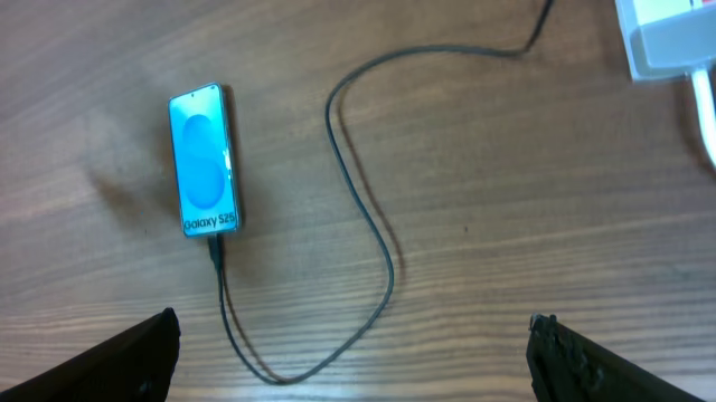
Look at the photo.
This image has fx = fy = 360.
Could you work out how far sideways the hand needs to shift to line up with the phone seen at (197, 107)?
16.0 cm to the left

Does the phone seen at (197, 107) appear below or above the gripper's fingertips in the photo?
above

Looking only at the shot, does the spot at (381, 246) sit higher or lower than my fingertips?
higher

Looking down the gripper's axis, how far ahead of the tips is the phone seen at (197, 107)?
29.6 cm

